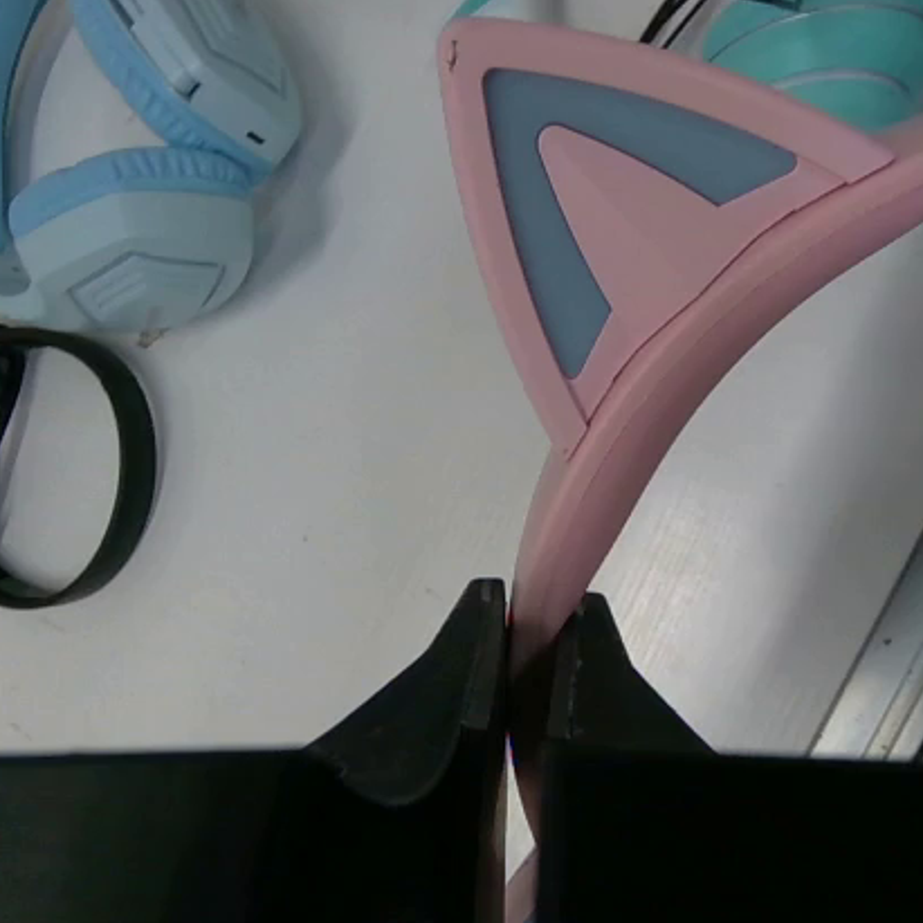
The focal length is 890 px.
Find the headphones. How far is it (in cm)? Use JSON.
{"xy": [131, 239], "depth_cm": 35.6}
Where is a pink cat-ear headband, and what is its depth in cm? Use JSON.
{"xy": [659, 205], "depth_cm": 10.3}
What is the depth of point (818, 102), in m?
0.31
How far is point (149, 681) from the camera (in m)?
0.46
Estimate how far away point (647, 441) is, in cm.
11.3
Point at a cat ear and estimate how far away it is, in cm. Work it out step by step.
Pixel: (625, 167)
Edge pixels: (473, 21), (709, 283)
Apparent size = sqrt((709 - 473)^2 + (283 - 21)^2) = 353 px
Real size ≈ 3.9 cm
Depth = focal length * real size / apparent size = 890 * 3.9 / 353 = 9.8 cm
